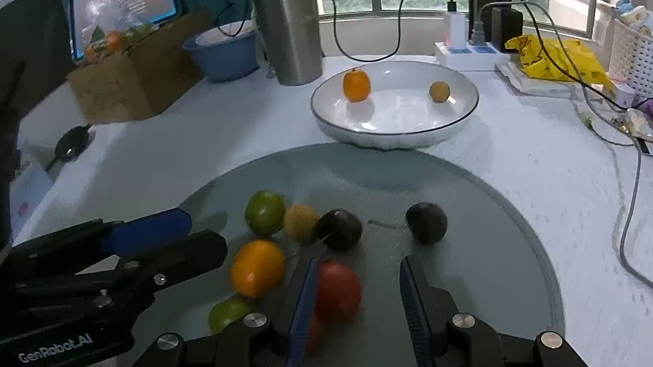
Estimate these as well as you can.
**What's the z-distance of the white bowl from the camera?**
0.306 meters

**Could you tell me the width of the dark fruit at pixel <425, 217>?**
0.024 meters

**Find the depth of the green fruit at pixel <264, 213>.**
0.196 meters

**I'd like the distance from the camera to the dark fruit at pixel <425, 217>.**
0.179 meters

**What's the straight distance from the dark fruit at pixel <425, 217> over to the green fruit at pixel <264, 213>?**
0.106 meters

